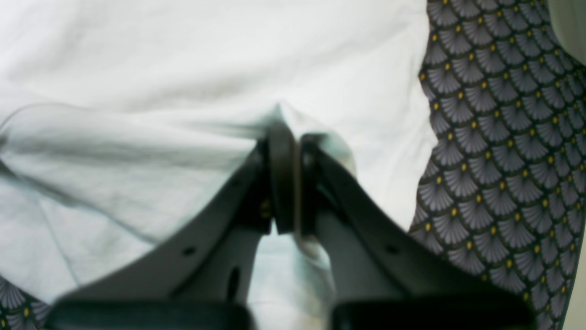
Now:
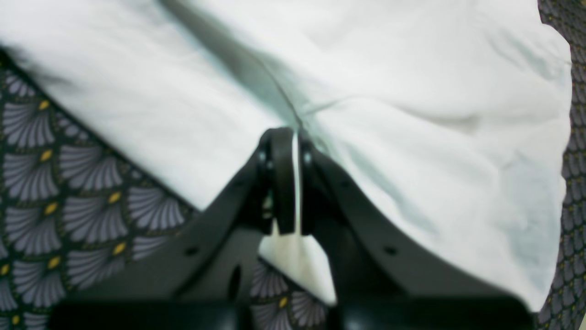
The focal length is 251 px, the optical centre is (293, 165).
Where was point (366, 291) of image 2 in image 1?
on the gripper
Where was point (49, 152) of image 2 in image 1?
out of view
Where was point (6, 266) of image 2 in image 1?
out of view
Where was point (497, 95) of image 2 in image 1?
[299, 38]
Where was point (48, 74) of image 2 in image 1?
out of view
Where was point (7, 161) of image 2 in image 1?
out of view
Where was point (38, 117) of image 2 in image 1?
out of view
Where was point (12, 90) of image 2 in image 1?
out of view
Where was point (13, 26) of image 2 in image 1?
out of view
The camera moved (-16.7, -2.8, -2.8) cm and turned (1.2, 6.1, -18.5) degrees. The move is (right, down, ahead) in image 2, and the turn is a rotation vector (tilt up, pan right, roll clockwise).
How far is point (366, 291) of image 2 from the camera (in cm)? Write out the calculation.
In image 1: it moves with the camera, so can't triangulate
Depth ≈ 6.3 cm
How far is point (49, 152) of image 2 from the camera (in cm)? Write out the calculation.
In image 1: out of view, so can't triangulate
Depth ≈ 12.4 cm
